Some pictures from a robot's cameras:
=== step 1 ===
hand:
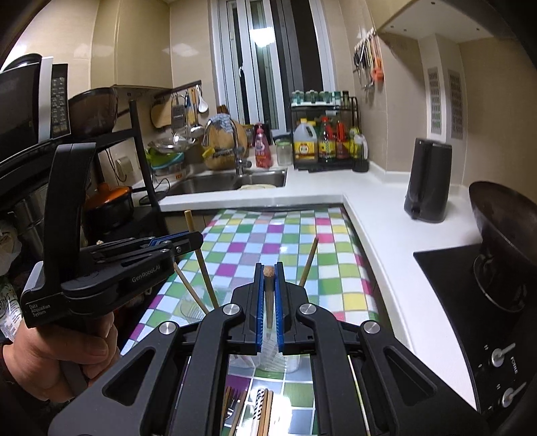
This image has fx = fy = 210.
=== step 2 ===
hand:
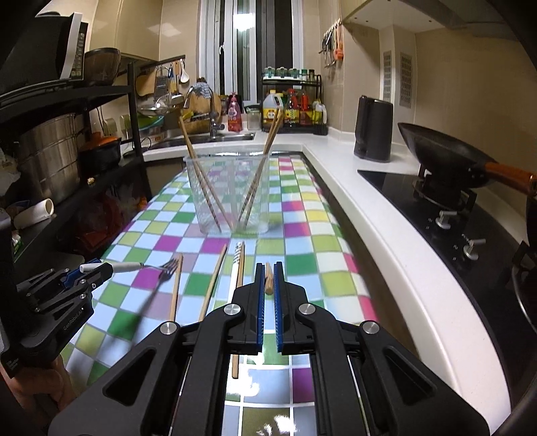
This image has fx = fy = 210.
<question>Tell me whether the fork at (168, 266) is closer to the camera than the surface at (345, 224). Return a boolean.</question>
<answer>true</answer>
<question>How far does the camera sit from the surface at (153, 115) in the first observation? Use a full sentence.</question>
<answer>Measured from the camera, the surface at (153, 115) in the first observation is 1.191 m away.</answer>
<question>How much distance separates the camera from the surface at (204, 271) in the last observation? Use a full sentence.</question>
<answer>The camera sees the surface at (204, 271) in the last observation at a depth of 0.317 m.</answer>
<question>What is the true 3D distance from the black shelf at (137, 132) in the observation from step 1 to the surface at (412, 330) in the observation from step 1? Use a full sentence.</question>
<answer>The black shelf at (137, 132) in the observation from step 1 and the surface at (412, 330) in the observation from step 1 are 1.057 m apart.</answer>
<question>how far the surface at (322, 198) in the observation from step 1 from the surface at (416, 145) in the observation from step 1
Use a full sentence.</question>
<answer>The Euclidean distance from the surface at (322, 198) in the observation from step 1 to the surface at (416, 145) in the observation from step 1 measures 0.413 m.</answer>
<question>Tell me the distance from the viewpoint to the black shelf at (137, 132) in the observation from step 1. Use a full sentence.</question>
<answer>The distance from the camera to the black shelf at (137, 132) in the observation from step 1 is 0.686 m.</answer>
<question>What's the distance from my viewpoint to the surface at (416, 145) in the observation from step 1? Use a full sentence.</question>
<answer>From the lens, the surface at (416, 145) in the observation from step 1 is about 0.435 m away.</answer>
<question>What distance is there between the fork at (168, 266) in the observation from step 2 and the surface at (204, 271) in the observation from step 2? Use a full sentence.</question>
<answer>The 3D distance between the fork at (168, 266) in the observation from step 2 and the surface at (204, 271) in the observation from step 2 comes to 0.072 m.</answer>
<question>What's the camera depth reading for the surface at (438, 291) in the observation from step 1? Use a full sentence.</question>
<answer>The depth of the surface at (438, 291) in the observation from step 1 is 0.279 m.</answer>
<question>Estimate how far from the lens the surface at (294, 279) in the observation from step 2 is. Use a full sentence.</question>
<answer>Relative to the camera, the surface at (294, 279) in the observation from step 2 sits at a depth of 0.301 m.</answer>
